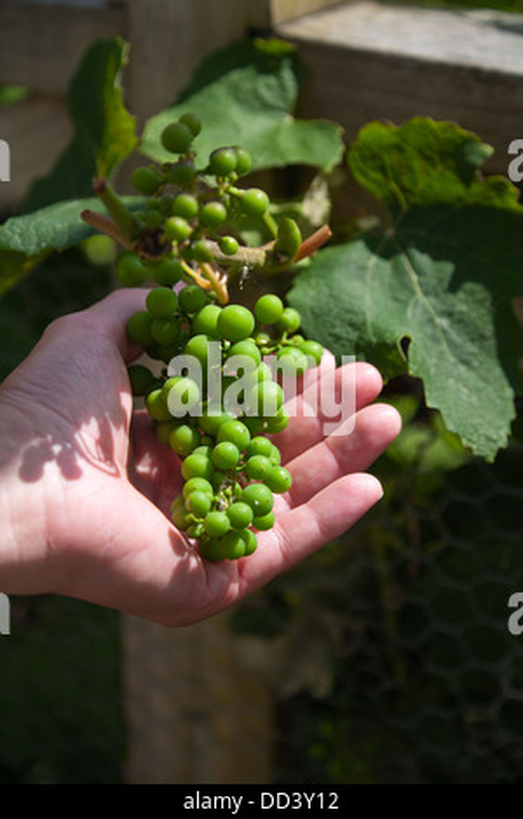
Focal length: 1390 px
- will need to grip the bunch of green grapes, how wide is it
In centimeters, please.
- 7.0 cm
- Give an estimate of the overall length of the bunch of green grapes. In centimeters, please.
- 16.5 cm
- Give the 3D distance separating the grape stem at (x=267, y=253) and the bunch of green grapes at (x=215, y=342). In centimeters, please.
- 4.3 cm
- Depth check: which is nearer the camera, the grape stem at (x=267, y=253) or the large leaf at (x=250, y=110)?
- The grape stem
